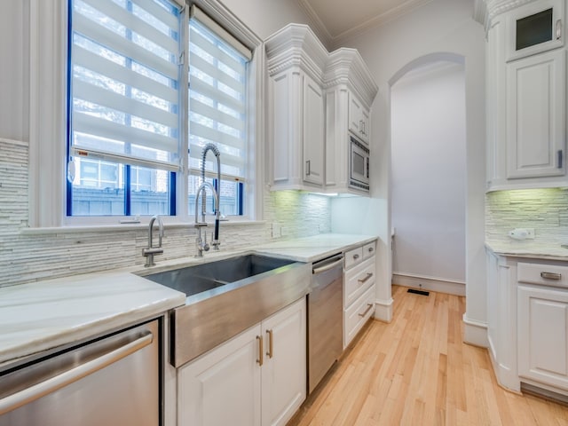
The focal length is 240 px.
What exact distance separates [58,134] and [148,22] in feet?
2.98

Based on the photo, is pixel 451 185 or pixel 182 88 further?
pixel 451 185

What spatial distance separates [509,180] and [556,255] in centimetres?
62

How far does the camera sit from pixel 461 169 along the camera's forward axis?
346 centimetres

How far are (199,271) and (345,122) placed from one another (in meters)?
1.85

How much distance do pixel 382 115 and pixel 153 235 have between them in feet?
8.63

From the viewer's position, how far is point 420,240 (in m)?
3.77

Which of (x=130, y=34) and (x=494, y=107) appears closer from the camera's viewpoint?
(x=130, y=34)

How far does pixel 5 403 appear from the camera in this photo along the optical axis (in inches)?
17.6

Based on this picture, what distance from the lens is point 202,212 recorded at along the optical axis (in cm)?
144

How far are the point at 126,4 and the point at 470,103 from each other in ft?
9.08

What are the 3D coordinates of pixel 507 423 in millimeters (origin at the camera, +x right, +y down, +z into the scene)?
(1278, 1207, 1361)

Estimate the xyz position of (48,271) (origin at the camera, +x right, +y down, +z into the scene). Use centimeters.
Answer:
(-95, 23, 96)

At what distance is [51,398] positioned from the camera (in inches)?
20.8

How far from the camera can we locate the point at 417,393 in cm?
158

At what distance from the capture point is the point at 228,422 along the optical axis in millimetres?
933

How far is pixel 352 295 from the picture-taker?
6.69ft

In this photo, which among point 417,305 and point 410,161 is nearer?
point 417,305

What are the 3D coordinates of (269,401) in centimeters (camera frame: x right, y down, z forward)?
(-7, 90, 113)

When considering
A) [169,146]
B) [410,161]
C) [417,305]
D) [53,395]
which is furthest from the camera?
[410,161]

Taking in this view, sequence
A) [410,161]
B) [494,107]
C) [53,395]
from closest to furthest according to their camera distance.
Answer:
[53,395] → [494,107] → [410,161]

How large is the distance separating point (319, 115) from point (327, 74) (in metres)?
0.44

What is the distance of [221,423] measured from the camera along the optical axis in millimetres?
904
